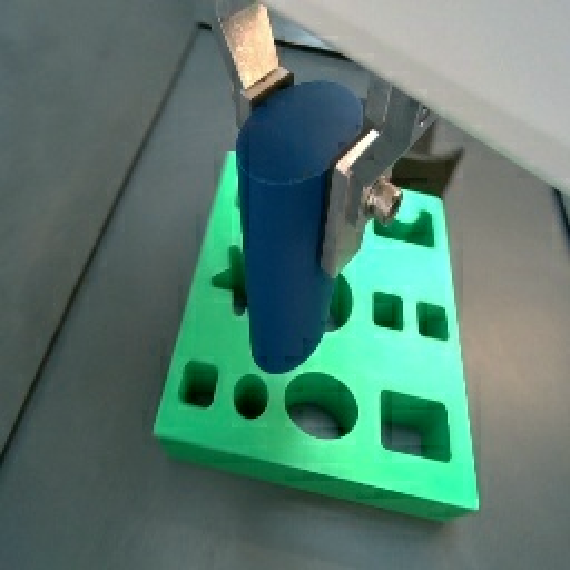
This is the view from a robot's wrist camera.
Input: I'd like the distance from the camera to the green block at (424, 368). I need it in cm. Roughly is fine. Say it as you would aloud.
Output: Twenty-eight centimetres
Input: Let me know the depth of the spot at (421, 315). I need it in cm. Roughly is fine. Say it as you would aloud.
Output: Thirty-two centimetres
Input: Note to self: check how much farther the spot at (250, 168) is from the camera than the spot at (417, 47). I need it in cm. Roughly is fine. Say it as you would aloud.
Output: Five centimetres
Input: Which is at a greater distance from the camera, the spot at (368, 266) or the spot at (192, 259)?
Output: The spot at (192, 259)
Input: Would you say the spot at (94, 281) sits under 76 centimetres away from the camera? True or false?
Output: True
